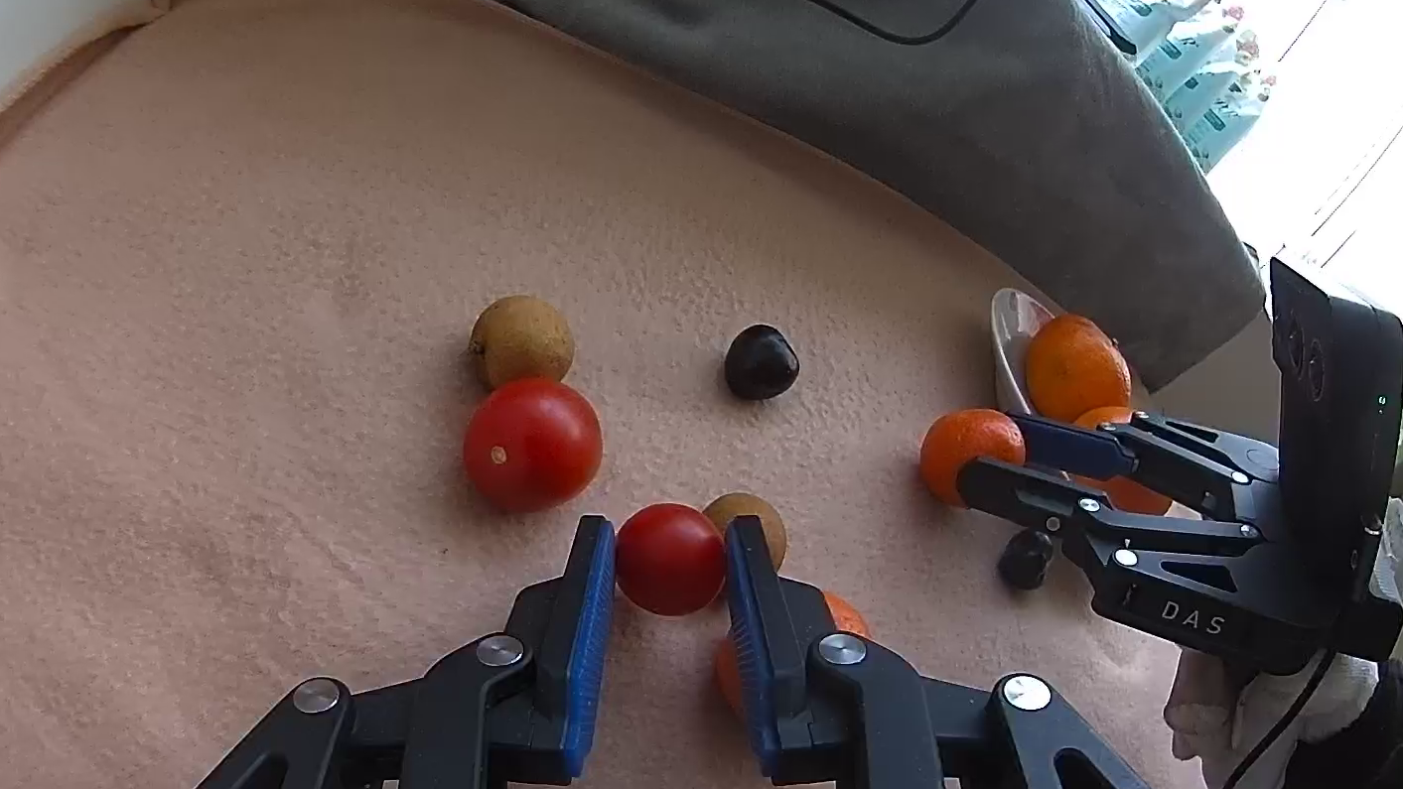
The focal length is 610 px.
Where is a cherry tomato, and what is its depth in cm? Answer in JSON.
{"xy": [530, 450], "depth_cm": 12.7}
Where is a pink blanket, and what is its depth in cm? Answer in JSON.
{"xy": [183, 302], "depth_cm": 11.8}
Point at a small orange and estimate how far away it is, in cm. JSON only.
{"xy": [977, 431], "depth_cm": 20.6}
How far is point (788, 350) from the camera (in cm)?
20.0
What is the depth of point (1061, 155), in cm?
30.8
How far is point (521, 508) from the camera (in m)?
0.13
